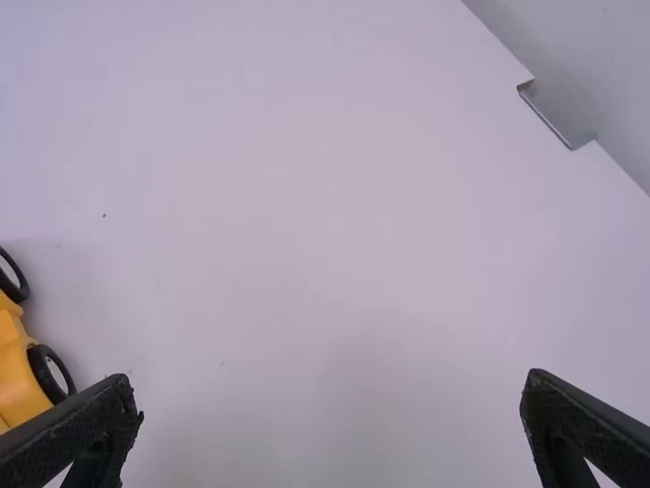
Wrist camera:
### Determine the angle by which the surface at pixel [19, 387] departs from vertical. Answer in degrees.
73

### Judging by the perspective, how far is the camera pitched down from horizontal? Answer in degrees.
61

